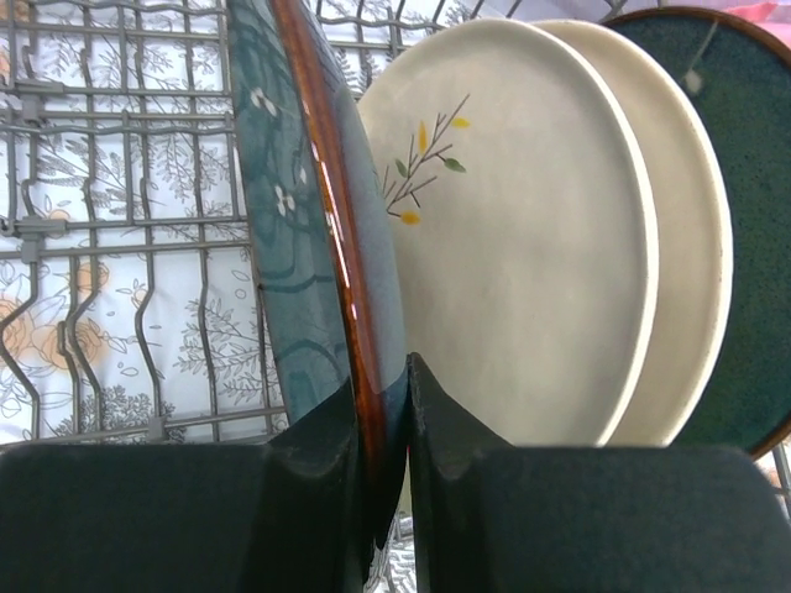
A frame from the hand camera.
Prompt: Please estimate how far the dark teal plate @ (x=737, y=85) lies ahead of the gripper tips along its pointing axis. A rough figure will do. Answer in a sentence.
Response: Depth-wise, along the approach, the dark teal plate @ (x=737, y=85) lies in front of the fingers by 8 centimeters.

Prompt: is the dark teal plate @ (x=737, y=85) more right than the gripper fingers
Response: Yes

